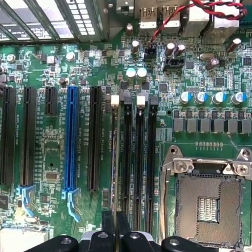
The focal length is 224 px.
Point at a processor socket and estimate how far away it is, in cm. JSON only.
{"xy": [207, 202], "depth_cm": 18.3}
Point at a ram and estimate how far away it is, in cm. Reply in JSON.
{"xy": [114, 165], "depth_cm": 19.4}
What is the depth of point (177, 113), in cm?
19.0
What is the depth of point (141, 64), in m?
0.196
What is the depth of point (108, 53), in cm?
20.1
